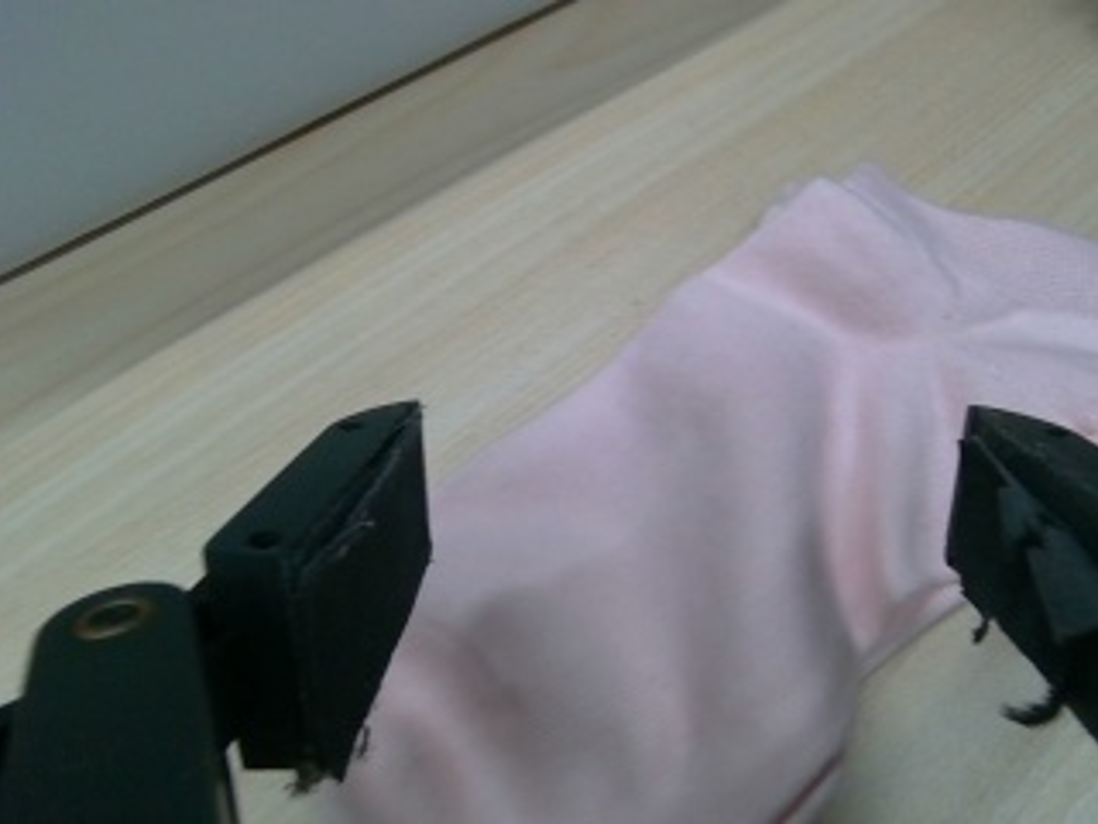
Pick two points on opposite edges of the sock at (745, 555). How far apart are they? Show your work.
Real span ~ 8.0 cm
Edge pixels: (613, 365), (852, 709)
Apparent span = sqrt((852 - 613)**2 + (709 - 365)**2) = 419 px
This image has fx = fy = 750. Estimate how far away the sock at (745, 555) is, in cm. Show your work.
Depth = focal length * real span / apparent span = 750 * 8.0 / 419 = 14.3 cm
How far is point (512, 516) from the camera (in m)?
0.142
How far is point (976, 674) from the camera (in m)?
0.127
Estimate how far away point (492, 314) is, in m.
0.166
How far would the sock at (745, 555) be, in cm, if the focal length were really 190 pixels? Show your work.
Depth = focal length * real span / apparent span = 190 * 8.0 / 419 = 3.6 cm
